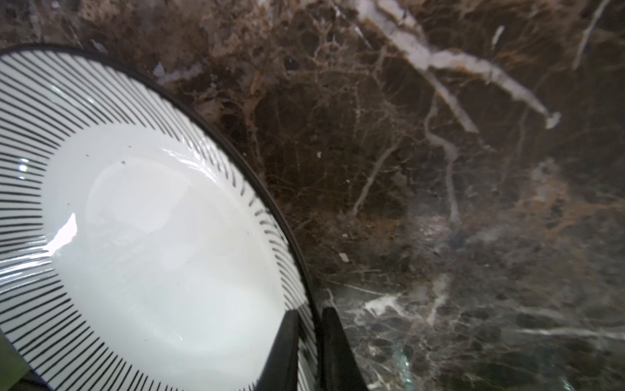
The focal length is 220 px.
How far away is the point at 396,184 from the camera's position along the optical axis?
0.316ft

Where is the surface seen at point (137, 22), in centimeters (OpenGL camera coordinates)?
(-8.2, 7.6, -10.3)

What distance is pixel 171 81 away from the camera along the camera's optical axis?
0.107m

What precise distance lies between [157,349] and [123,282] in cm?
4.6

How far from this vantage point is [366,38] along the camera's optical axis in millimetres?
84

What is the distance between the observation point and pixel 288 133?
0.101 meters

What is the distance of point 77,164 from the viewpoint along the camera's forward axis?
11.3 cm

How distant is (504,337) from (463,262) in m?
0.042

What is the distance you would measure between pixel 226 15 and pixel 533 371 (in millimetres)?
206

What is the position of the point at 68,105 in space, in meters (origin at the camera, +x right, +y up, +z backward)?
(-0.113, 0.039, -0.102)

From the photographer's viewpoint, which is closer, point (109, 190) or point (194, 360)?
point (109, 190)

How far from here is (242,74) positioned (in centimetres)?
9.8

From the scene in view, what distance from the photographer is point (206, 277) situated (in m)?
0.120

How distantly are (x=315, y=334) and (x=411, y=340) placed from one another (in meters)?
0.066

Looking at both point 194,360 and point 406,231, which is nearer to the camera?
point 406,231

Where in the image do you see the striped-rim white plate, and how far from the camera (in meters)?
[150, 238], 0.119 meters

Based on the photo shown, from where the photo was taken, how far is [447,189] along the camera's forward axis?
0.302 ft

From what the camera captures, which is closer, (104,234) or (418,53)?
(418,53)
